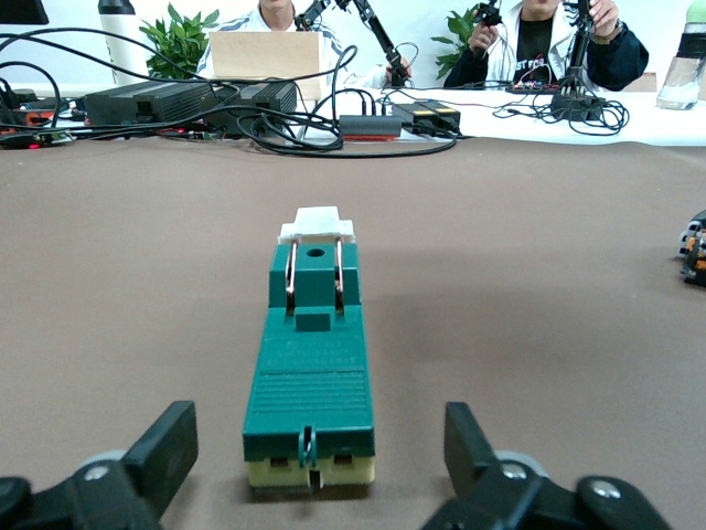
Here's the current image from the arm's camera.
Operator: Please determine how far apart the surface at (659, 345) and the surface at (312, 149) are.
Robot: ~17.2 inches
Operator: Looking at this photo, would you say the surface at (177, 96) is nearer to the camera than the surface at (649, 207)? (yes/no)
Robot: No
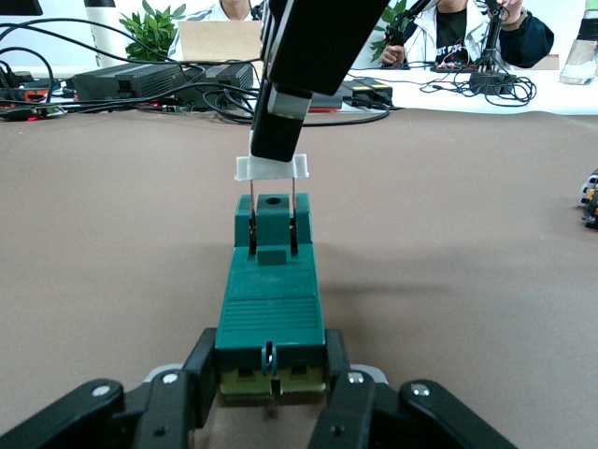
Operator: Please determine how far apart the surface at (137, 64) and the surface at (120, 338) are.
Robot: ~29.9 inches
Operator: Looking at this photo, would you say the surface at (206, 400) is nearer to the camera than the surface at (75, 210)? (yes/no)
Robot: Yes
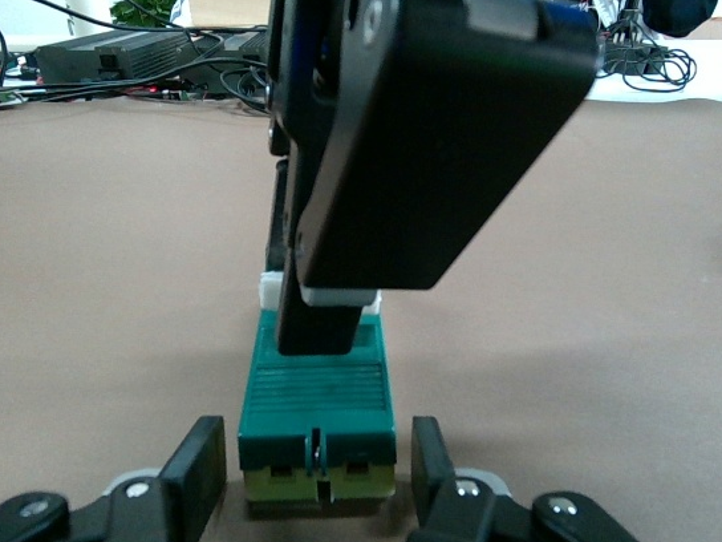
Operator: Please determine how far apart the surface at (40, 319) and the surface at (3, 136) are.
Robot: ~13.9 inches
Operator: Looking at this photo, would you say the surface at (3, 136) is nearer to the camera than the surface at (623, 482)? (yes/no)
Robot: No
